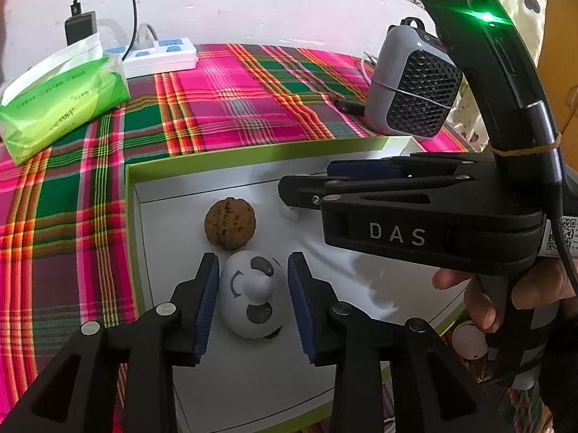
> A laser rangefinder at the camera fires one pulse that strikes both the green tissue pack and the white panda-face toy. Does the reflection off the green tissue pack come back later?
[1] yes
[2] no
1
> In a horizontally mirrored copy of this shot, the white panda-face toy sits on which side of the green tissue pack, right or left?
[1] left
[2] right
1
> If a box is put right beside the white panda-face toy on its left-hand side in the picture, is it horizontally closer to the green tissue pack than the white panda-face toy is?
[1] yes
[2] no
1
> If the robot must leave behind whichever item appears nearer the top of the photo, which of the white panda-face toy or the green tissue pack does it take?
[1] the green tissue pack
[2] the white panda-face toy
2
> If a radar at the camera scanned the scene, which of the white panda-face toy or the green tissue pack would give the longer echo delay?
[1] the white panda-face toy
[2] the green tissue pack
2
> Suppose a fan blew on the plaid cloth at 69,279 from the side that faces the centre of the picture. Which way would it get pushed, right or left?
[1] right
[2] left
2
